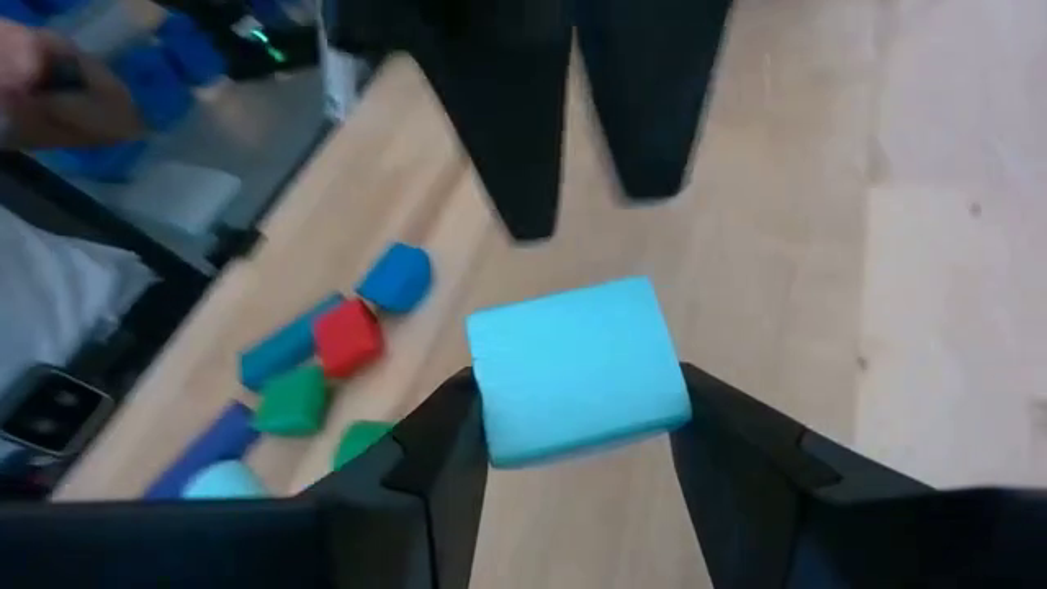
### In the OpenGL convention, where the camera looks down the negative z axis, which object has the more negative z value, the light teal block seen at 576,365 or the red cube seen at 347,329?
the red cube

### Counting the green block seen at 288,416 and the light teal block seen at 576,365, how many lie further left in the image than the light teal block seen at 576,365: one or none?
one

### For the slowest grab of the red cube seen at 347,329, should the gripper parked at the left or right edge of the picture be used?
right

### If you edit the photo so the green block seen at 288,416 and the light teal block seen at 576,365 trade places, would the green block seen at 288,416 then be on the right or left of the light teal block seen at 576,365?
right

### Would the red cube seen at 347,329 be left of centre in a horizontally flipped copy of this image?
no

